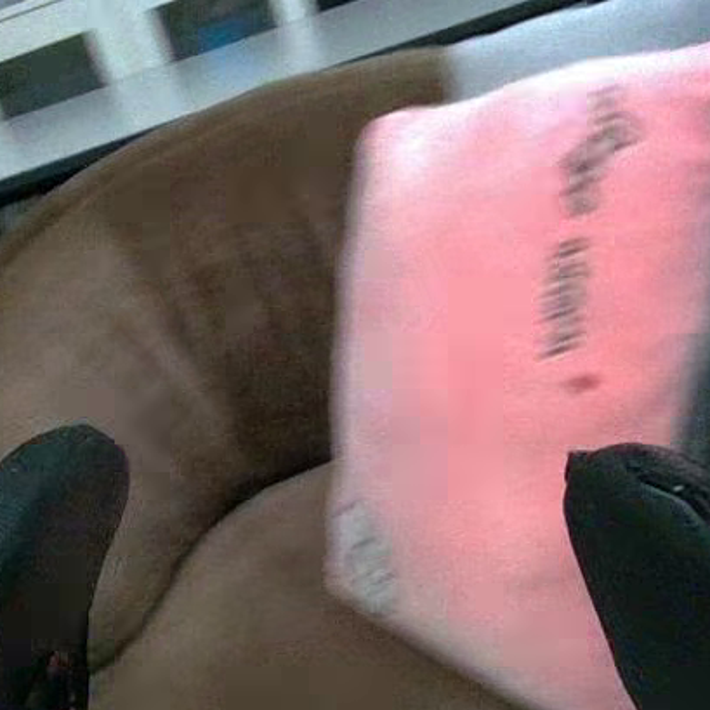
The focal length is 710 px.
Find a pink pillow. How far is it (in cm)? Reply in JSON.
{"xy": [533, 259], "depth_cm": 36.4}
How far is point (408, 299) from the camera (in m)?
0.419
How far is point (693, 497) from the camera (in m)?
0.077
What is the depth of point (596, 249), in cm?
34.8
